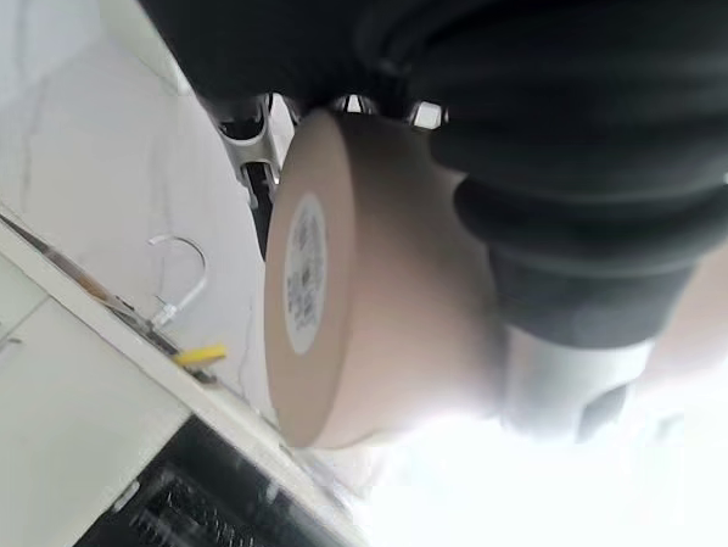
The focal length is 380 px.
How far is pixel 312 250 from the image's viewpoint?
0.089 meters

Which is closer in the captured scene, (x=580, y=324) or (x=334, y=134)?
(x=580, y=324)

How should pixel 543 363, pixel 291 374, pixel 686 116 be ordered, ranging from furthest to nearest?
pixel 291 374, pixel 543 363, pixel 686 116

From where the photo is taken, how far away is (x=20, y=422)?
76.9 cm

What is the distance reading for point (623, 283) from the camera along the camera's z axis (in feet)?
0.189

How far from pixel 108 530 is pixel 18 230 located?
35.03 inches

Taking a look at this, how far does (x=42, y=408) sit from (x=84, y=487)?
0.595ft

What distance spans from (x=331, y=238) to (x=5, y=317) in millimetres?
1040

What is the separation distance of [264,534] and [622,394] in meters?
0.955

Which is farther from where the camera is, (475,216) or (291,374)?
(291,374)

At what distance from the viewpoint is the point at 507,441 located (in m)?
0.077

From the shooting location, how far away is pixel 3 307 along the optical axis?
2.677ft

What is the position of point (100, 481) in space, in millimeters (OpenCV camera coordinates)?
(-531, 422, 772)

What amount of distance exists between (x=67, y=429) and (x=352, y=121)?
0.984 meters

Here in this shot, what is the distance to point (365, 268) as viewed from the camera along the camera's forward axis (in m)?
0.072

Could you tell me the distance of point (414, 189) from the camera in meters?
0.079

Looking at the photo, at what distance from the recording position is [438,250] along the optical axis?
0.076 m

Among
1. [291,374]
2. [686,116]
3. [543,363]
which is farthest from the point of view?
[291,374]

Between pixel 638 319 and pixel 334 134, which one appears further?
pixel 334 134

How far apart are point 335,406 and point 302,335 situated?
0.89 inches

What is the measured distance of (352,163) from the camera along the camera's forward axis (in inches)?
3.04

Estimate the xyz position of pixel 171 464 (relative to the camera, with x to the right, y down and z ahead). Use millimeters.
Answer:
(-407, 406, 807)

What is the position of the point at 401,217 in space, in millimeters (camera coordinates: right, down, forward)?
(7, -11, 76)
